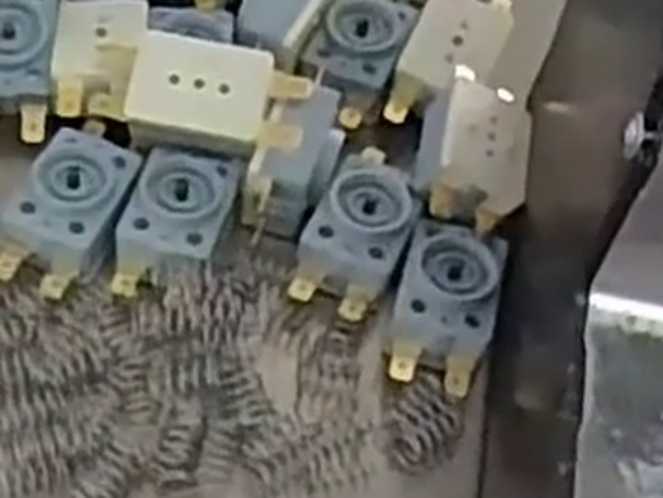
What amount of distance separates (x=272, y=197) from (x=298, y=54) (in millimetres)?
55

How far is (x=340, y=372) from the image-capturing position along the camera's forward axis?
1.115ft

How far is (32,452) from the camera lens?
30.4cm

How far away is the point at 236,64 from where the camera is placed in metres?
0.352

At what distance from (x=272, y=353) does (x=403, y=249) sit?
0.150 ft

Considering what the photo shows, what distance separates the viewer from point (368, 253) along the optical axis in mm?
346

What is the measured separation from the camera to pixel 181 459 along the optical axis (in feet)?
1.023

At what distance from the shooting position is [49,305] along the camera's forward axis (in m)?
0.336

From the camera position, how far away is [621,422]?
0.825ft

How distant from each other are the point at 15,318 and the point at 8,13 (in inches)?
3.76

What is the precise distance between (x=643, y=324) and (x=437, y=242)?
92mm

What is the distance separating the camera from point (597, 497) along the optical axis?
240 millimetres

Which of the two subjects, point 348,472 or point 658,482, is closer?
point 658,482

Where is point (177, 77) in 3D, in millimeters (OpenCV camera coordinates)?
(-42, -47, 350)

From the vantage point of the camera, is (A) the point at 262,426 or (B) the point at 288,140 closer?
(A) the point at 262,426

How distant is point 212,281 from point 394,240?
5.2 cm

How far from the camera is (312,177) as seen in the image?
355 mm

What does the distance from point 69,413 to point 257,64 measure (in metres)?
0.109

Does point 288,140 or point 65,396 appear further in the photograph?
point 288,140

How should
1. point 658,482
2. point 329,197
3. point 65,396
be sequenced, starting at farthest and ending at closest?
point 329,197
point 65,396
point 658,482

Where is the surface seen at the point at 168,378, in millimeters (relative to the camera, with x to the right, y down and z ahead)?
(-42, 33, 328)

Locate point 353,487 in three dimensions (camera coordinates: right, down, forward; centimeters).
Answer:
(0.6, 6.1, 32.7)

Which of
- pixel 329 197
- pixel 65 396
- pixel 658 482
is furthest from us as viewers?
pixel 329 197
